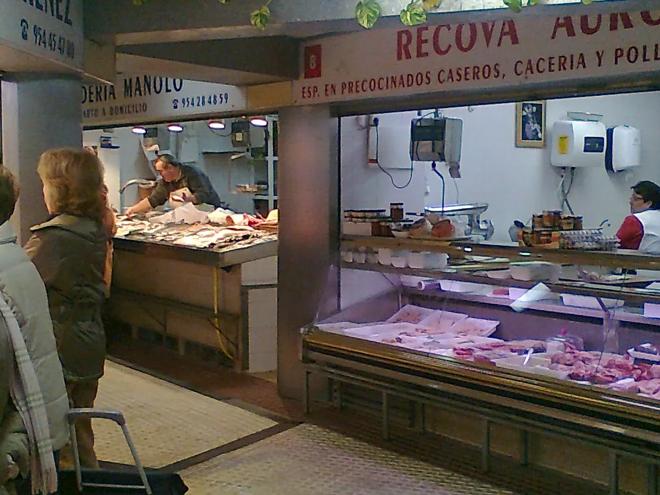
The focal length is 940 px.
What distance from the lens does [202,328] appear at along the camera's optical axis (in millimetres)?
9305

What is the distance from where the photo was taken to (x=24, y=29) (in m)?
4.52

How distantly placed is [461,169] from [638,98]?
2.63m

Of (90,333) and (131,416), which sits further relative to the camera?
(131,416)

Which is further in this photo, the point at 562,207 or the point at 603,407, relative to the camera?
the point at 562,207

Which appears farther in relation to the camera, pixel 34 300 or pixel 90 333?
pixel 90 333

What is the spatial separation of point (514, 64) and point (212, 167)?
974 cm

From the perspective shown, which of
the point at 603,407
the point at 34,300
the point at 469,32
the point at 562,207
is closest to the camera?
the point at 34,300

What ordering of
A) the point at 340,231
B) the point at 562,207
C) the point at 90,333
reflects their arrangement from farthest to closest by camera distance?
the point at 562,207
the point at 340,231
the point at 90,333

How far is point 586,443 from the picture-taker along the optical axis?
5.04 meters

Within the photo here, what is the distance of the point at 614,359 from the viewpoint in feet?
18.0

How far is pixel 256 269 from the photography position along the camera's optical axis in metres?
8.73

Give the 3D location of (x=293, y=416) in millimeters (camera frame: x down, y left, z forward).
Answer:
(1262, 277, 6968)

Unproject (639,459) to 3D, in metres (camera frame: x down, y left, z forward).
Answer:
(1.07, -1.55, 4.79)

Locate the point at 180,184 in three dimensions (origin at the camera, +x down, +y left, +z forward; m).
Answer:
(-0.74, 1.76, 11.01)

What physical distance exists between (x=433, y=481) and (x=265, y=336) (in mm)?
3493

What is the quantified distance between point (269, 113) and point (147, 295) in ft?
9.86

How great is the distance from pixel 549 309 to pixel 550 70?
1.49 metres

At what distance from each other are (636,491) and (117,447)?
3248 millimetres

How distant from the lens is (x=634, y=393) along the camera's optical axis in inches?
194

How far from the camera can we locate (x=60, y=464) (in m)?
3.51

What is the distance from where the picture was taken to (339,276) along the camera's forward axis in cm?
742

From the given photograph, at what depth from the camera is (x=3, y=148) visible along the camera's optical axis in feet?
17.4
